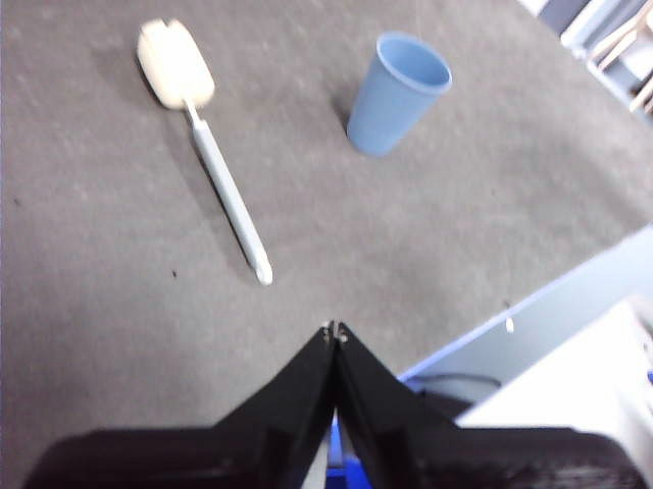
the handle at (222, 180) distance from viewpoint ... 40.4 cm
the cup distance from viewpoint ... 45.3 cm
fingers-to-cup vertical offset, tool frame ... up by 5.6 cm
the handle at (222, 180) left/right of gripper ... left
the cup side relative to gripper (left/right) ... right
